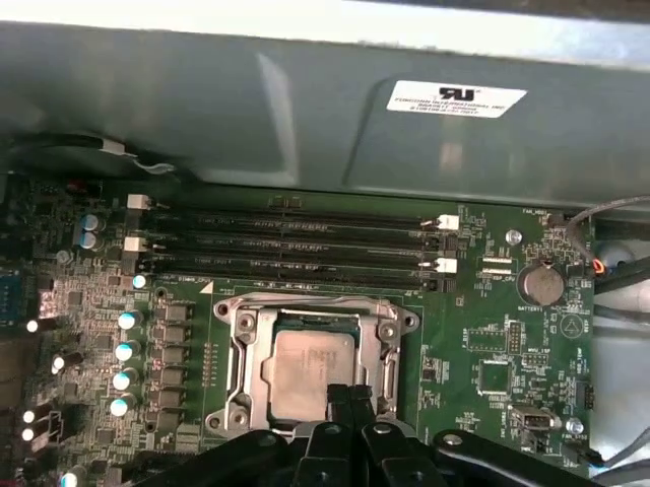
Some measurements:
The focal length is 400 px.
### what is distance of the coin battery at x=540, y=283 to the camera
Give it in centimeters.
20

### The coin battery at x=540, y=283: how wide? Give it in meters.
0.02

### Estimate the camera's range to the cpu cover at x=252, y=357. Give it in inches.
8

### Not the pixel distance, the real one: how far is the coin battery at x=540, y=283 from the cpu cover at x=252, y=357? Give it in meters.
0.15

